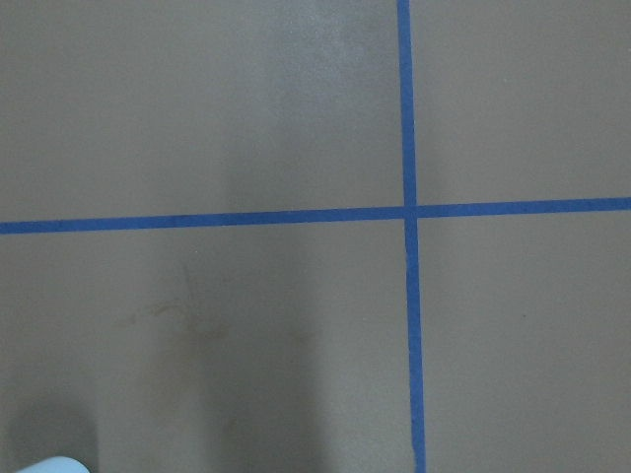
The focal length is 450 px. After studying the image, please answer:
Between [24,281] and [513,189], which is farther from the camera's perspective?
[24,281]

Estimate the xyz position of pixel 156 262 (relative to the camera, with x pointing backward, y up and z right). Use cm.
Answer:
(-35.8, -2.2, -12.5)

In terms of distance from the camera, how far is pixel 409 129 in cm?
34.9

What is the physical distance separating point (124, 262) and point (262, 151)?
0.140m

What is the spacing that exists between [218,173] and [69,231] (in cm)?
12.9

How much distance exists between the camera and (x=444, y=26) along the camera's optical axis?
1.149ft

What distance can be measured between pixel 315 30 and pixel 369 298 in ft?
0.700

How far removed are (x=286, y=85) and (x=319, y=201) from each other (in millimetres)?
96

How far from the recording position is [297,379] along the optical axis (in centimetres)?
34.6

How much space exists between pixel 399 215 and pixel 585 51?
0.610ft

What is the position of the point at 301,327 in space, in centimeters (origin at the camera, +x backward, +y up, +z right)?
(-34.7, -7.1, -1.1)

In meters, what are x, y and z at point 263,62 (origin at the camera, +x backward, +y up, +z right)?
(-0.359, 0.136, -0.041)

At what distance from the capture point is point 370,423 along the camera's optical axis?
341 mm

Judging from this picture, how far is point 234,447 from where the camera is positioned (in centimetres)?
34.7

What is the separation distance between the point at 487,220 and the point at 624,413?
170 millimetres

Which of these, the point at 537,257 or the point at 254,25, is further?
the point at 254,25

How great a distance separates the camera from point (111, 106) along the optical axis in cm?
36.7

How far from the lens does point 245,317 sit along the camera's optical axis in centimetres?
35.1

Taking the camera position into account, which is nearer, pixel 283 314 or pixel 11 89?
pixel 283 314

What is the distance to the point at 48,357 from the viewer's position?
360 millimetres

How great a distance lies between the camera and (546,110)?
0.342m
